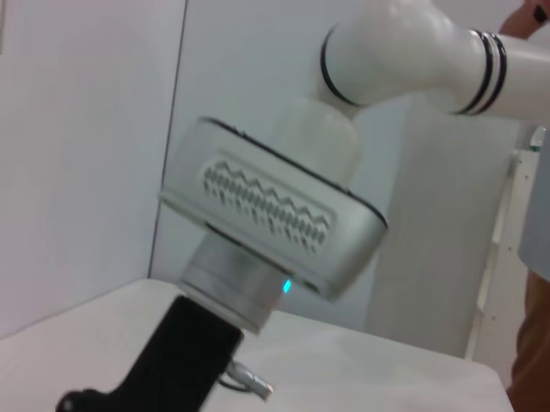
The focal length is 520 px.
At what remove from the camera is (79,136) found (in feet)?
2.189

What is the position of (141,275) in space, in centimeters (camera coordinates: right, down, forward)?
(-22.2, 11.6, 91.0)

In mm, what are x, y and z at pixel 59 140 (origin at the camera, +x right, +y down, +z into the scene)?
(-251, -82, 632)

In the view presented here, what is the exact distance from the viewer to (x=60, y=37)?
1.967ft

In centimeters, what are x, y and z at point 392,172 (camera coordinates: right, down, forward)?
(20.2, -6.0, 86.1)

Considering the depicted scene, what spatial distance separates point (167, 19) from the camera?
83.4 centimetres

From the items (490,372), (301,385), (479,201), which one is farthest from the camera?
(479,201)

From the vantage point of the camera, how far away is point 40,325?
0.663 meters

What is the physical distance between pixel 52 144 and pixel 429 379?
56.2cm

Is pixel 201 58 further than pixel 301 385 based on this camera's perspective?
Yes

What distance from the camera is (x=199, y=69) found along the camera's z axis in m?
0.895

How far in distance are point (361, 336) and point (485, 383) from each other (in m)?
0.185

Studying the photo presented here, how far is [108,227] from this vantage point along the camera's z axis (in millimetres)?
776

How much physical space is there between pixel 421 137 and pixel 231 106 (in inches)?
40.27

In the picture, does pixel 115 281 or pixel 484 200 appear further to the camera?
pixel 484 200

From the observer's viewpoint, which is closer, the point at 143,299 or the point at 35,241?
the point at 35,241

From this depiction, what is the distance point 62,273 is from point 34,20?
1.027ft

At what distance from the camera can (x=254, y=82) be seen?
0.882 meters

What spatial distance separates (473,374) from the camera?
0.746 metres

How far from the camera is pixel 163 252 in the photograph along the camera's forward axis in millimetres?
926

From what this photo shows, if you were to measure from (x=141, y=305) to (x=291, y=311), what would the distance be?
25.1cm

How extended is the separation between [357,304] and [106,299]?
0.401m

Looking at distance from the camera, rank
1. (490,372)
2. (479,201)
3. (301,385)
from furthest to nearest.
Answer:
(479,201)
(490,372)
(301,385)
